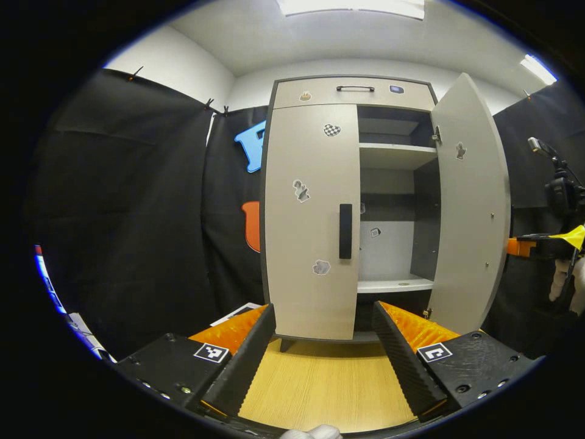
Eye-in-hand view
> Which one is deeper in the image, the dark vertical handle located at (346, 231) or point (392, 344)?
The dark vertical handle located at (346, 231), by depth.
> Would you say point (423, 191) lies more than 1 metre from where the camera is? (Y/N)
N
